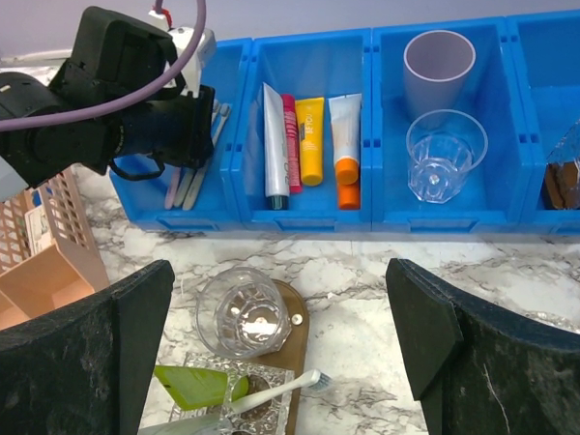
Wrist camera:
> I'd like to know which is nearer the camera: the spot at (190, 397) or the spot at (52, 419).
The spot at (52, 419) is the nearer one.
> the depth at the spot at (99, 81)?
30.7 centimetres.
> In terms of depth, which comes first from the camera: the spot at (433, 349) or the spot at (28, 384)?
The closer one is the spot at (28, 384).
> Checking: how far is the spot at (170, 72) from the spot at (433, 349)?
They're about 31.2 centimetres apart.
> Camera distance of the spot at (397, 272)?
It's about 13.4 centimetres away.
